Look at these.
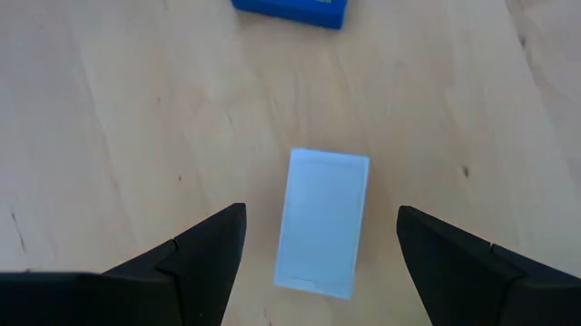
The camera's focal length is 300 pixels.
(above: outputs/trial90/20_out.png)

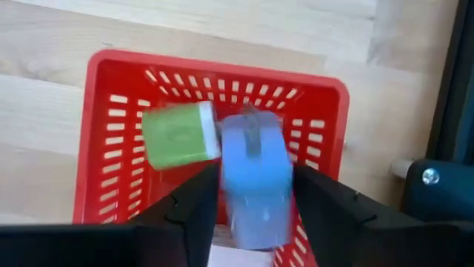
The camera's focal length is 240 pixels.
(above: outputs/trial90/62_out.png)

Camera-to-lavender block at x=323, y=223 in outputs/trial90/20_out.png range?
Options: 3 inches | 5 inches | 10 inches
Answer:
5 inches
